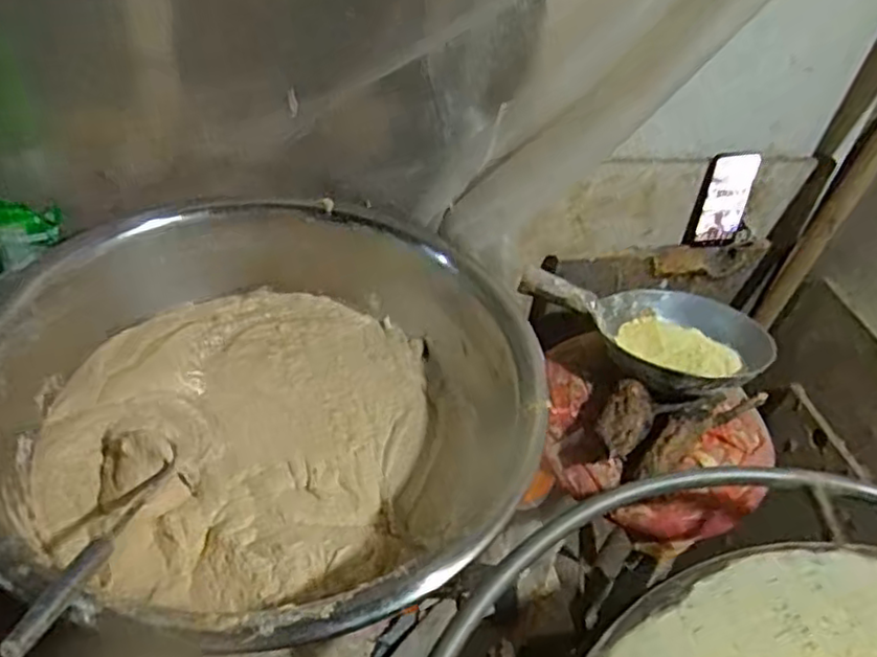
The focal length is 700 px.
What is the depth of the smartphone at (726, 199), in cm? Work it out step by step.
Opposite edges: (739, 152), (707, 246)
Actual size across the line of sight ≈ 15.6 cm
Size in the image = √((739 − 707)² + (246 − 152)²) = 99 px
Depth = focal length × actual size ÷ size in the image = 700 × 15.6 ÷ 99 = 110.3 cm
